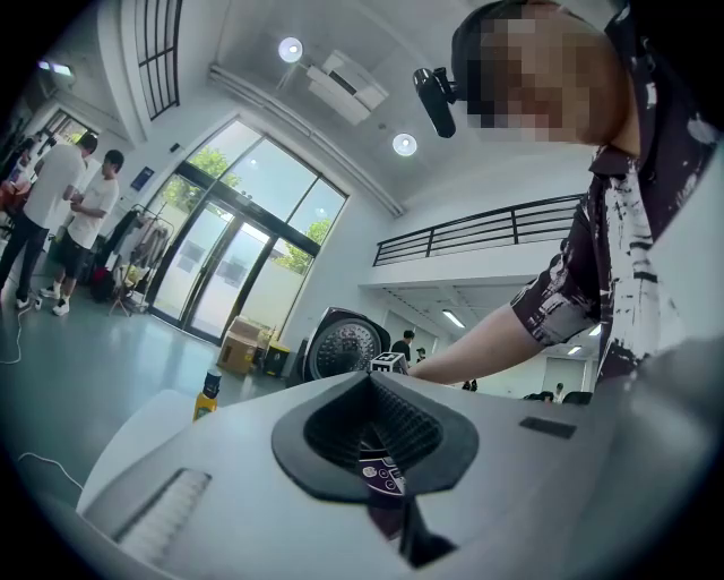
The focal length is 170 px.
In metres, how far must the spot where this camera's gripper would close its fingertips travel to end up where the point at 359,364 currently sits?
0.451

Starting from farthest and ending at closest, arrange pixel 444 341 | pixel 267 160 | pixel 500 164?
pixel 444 341, pixel 267 160, pixel 500 164

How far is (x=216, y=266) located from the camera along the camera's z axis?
254.9 cm

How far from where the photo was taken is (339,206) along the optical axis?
416.3cm

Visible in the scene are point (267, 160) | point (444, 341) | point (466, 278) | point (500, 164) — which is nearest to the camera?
point (466, 278)

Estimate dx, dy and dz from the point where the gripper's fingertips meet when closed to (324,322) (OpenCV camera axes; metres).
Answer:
(-0.112, 0.038, 0.330)

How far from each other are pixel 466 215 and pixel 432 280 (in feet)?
5.033

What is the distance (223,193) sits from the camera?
8.176 feet

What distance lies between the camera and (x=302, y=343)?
2.574 metres

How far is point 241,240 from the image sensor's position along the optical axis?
2822 millimetres

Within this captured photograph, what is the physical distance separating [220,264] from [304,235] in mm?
1824

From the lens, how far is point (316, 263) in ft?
11.587

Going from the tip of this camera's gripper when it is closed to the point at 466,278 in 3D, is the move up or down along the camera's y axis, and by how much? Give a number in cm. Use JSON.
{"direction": "up", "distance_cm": 18.5}

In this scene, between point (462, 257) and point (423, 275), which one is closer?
point (462, 257)

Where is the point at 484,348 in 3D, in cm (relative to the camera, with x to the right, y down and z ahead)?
(22.0, 11.1, 26.4)

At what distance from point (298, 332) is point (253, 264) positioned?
62.75 inches

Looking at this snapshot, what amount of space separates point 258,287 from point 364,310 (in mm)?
2438

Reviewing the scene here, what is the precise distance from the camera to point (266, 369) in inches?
97.45

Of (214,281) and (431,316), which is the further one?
(431,316)

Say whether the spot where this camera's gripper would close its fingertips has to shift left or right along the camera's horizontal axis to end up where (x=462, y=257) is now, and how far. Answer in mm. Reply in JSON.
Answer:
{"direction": "right", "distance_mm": 1461}

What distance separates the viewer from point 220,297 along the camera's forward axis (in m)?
2.594

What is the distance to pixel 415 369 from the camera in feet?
1.206

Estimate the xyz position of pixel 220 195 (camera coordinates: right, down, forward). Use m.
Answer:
(-2.742, -1.763, 2.463)

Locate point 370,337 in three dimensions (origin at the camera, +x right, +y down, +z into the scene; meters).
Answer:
(0.022, 0.157, 0.531)

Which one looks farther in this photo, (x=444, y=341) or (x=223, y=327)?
(x=444, y=341)

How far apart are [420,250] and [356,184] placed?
2514 mm

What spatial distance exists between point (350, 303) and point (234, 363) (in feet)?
8.451
